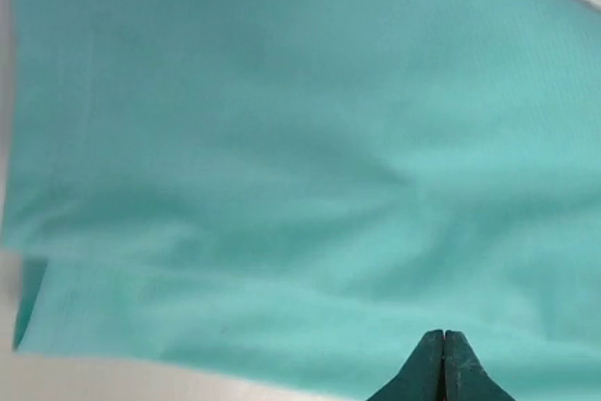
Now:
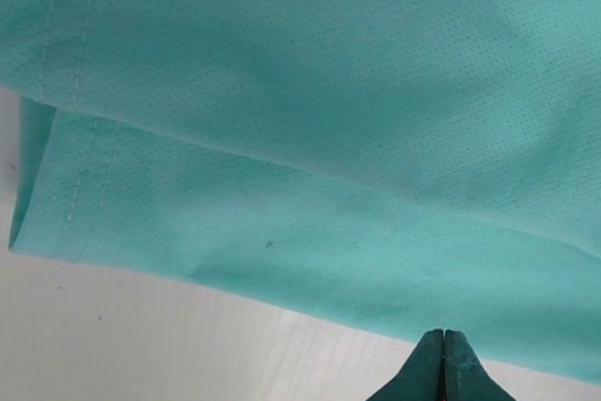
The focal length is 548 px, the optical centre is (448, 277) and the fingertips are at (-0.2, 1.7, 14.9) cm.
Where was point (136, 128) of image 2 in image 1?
[112, 261]
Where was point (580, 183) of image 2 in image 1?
[467, 277]
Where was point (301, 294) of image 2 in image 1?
[254, 366]
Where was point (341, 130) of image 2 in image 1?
[269, 254]
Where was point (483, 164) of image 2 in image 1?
[385, 269]
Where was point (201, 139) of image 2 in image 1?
[160, 269]
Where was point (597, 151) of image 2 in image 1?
[476, 253]
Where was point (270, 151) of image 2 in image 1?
[215, 272]
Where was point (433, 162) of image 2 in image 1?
[345, 270]
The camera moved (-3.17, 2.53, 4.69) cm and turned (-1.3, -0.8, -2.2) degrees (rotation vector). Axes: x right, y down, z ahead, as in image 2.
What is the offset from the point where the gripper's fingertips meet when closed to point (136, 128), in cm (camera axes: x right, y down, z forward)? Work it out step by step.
Same point in image 1: (112, 261)
Lens distortion: small
With the camera's turn undone = (112, 261) rotated by (1.3, 0.8, 2.2) degrees = (123, 236)
Parallax in y = 236 − 128 = 108 px
Pixels from centre = 236 − 277 = -41 px
Depth = (focal length × move down − pixels from centre × move ahead) / parallax = (548 × 2.53 − (-41) × 4.69) / 108 = (1386.44 − (-192.29)) / 108 = 1578.73 / 108 = 14.6 cm
Right of the camera = (x − centre x) × depth / focal length = (136 − 448) × 14.6 / 548 = -8.3 cm
Down from the camera = (y − centre y) × depth / focal length = (128 − 277) × 14.6 / 548 = -4.0 cm
Offset = (right, down, depth) − fingertips = (-8.3, -4.0, 14.6) − (-0.2, 1.7, 14.9) = (-8.1, -5.7, -0.3) cm
Is that point where the fingertips would close? no
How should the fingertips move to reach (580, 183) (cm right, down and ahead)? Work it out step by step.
Same point in image 1: (467, 277)
Lens distortion: small
With the camera's turn undone = (467, 277) rotated by (1.3, 0.8, 2.2) degrees = (475, 265)
Parallax in x = 475 − 580 = -105 px
Pixels from centre = 475 − 448 = 27 px
Depth = (focal length × move right − pixels from centre × move ahead) / parallax = (548 × (-3.17) − 27 × 4.69) / (-105) = (-1737.16 − 126.63) / (-105) = -1863.79 / (-105) = 17.8 cm
Right of the camera = (x − centre x) × depth / focal length = (580 − 448) × 17.8 / 548 = 4.3 cm
Down from the camera = (y − centre y) × depth / focal length = (183 − 277) × 17.8 / 548 = -3.1 cm
Offset = (right, down, depth) − fingertips = (4.3, -3.1, 17.8) − (-0.2, 1.7, 14.9) = (4.5, -4.8, 2.9) cm
Is that point where the fingertips would close? no
